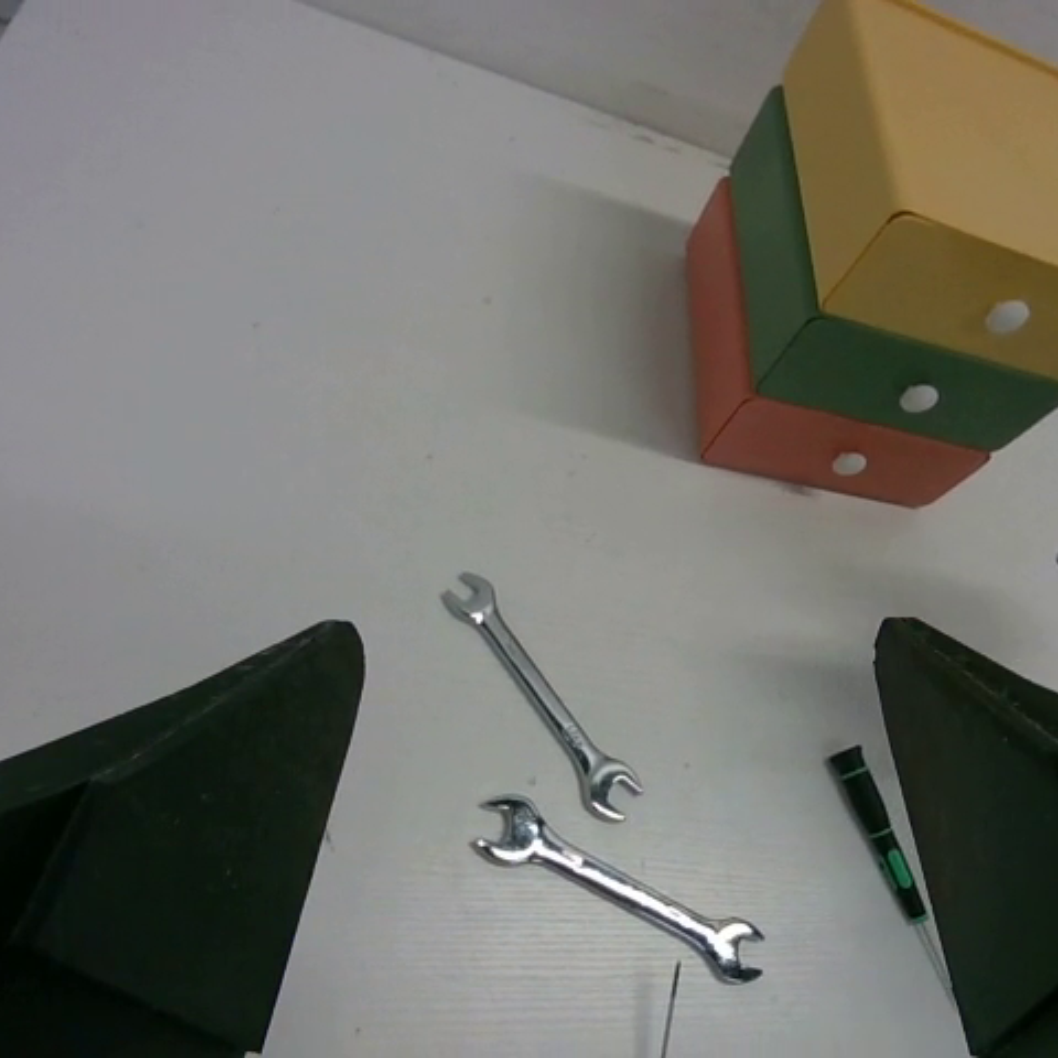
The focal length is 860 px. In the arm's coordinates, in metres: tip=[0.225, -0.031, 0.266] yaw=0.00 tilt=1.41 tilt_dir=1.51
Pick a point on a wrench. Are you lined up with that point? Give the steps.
Wrench: pixel (527, 843)
Spot straight below the gripper: (395, 872)
Error right in the picture ≈ 0.058 m
Error up in the picture ≈ 0.016 m
Picture right, in the arm's axes = (cos(yaw), sin(yaw)) = (cos(0.00), sin(0.00)) = (1.000, 0.000)
Picture up, in the arm's axes = (-sin(yaw), cos(yaw)) = (0.000, 1.000)
Move = error right × picture right + error up × picture up = 0.058 × (1.000, 0.000) + 0.016 × (0.000, 1.000) = (0.058, 0.016) m
New position = tip + move = (0.225, -0.031) + (0.058, 0.016) = (0.283, -0.015) m
Distance to move = √(0.058² + 0.016²) = 0.060 m
Lined up (within 0.02 m)? 0.060 ≥ 0.02, so no
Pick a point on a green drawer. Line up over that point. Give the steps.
Green drawer: pixel (823, 362)
Spot straight below the gripper: (395, 872)
Error right in the picture ≈ 0.181 m
Error up in the picture ≈ 0.262 m
Picture right, in the arm's axes = (cos(yaw), sin(yaw)) = (cos(0.00), sin(0.00)) = (1.000, 0.000)
Picture up, in the arm's axes = (-sin(yaw), cos(yaw)) = (0.000, 1.000)
Move = error right × picture right + error up × picture up = 0.181 × (1.000, 0.000) + 0.262 × (0.000, 1.000) = (0.181, 0.262) m
New position = tip + move = (0.225, -0.031) + (0.181, 0.262) = (0.406, 0.231) m
Distance to move = √(0.181² + 0.262²) = 0.318 m
Lined up to begin with (within 0.02 m)? 0.318 ≥ 0.02, so no
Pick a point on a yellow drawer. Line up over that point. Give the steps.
Yellow drawer: pixel (968, 208)
Spot straight below the gripper: (395, 872)
Error right in the picture ≈ 0.201 m
Error up in the picture ≈ 0.282 m
Picture right, in the arm's axes = (cos(yaw), sin(yaw)) = (cos(0.00), sin(0.00)) = (1.000, 0.000)
Picture up, in the arm's axes = (-sin(yaw), cos(yaw)) = (0.000, 1.000)
Move = error right × picture right + error up × picture up = 0.201 × (1.000, 0.000) + 0.282 × (0.000, 1.000) = (0.201, 0.282) m
New position = tip + move = (0.225, -0.031) + (0.201, 0.282) = (0.426, 0.251) m
Distance to move = √(0.201² + 0.282²) = 0.346 m
Lined up to begin with (within 0.02 m)? 0.346 ≥ 0.02, so no
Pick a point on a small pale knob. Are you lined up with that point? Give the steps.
Small pale knob: pixel (1008, 318)
Spot straight below the gripper: (395, 872)
Error right in the picture ≈ 0.253 m
Error up in the picture ≈ 0.262 m
Picture right, in the arm's axes = (cos(yaw), sin(yaw)) = (cos(0.00), sin(0.00)) = (1.000, 0.000)
Picture up, in the arm's axes = (-sin(yaw), cos(yaw)) = (0.000, 1.000)
Move = error right × picture right + error up × picture up = 0.253 × (1.000, 0.000) + 0.262 × (0.000, 1.000) = (0.253, 0.262) m
New position = tip + move = (0.225, -0.031) + (0.253, 0.262) = (0.478, 0.231) m
Distance to move = √(0.253² + 0.262²) = 0.364 m
Lined up (within 0.02 m)? 0.364 ≥ 0.02, so no
